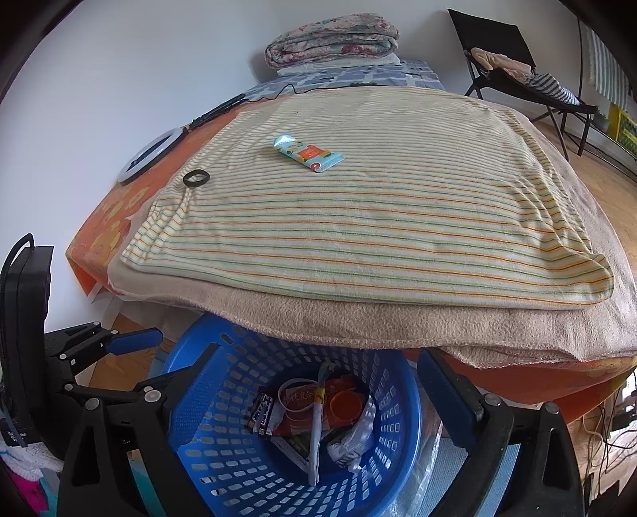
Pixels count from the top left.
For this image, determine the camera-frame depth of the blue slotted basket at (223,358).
Maybe 10.6 centimetres.

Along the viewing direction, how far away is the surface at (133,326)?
It's about 59.6 centimetres away.

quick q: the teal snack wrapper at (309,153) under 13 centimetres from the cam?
No.

